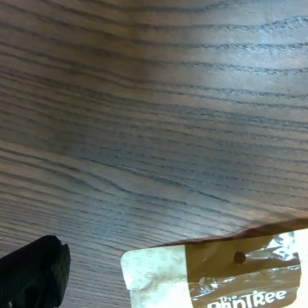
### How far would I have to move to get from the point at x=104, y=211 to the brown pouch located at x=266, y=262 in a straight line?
About 4.1 inches, straight-line.

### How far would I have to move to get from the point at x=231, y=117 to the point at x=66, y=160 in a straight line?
About 3.8 inches, straight-line.

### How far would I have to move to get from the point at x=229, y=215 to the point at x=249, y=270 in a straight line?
About 1.4 inches, straight-line.

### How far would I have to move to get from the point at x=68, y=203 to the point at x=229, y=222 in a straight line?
About 3.9 inches, straight-line.

